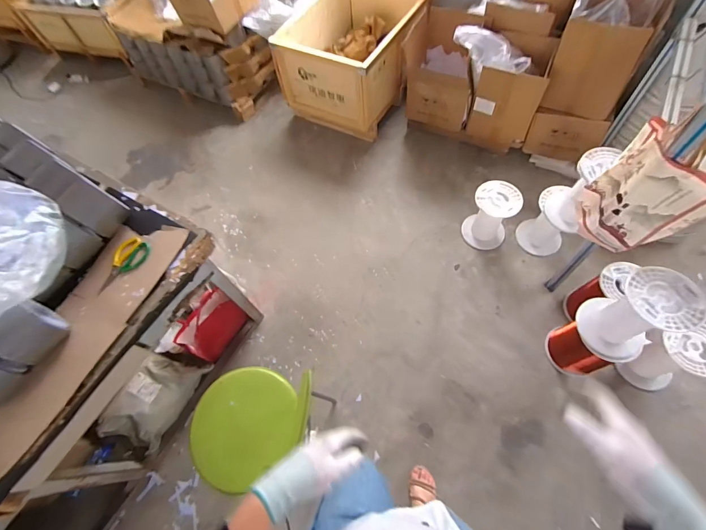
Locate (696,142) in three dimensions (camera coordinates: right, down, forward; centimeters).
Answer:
(89.3, -31.9, 86.1)

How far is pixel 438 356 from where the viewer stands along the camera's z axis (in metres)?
1.550

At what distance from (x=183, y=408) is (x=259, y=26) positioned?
7.371ft

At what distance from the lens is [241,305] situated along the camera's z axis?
1.505 meters

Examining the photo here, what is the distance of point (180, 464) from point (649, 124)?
2.143 m

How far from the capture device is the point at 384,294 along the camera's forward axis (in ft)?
5.666

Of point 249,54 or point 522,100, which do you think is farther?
point 249,54

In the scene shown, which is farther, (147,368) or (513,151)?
(513,151)

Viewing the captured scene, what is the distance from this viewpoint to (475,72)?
178.3 cm

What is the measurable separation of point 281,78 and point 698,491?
2.966m

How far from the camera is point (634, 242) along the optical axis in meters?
1.094

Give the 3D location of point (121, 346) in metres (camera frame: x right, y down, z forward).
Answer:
(-0.609, 0.216, 0.870)

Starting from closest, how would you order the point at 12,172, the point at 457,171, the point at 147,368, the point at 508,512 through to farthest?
the point at 12,172
the point at 508,512
the point at 147,368
the point at 457,171

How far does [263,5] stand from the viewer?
81.44 inches

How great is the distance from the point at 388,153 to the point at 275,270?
1.090m

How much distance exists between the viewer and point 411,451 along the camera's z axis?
53.61 inches

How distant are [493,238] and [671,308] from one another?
856mm

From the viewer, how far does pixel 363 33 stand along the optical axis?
92.24 inches

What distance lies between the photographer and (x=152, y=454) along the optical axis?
4.599 feet

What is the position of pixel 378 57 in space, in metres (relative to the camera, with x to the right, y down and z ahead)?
(0.145, -1.166, 1.861)

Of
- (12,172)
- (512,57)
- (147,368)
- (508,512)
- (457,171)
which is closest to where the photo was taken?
(12,172)

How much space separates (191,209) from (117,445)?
1.297m
